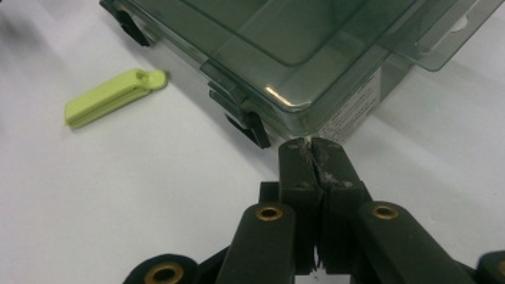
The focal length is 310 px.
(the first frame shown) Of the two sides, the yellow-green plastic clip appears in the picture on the left.
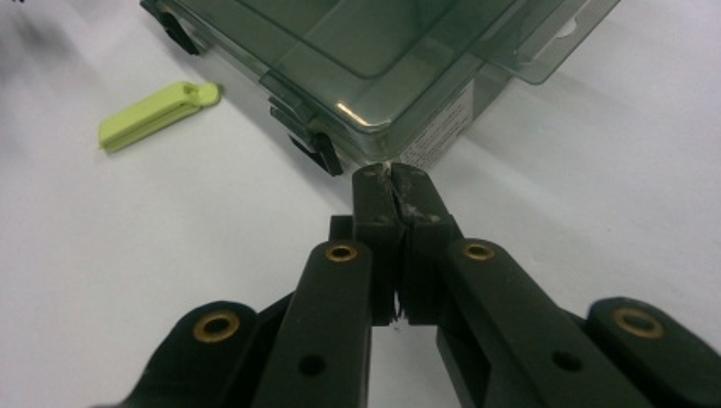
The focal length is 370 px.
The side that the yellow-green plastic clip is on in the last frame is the left.
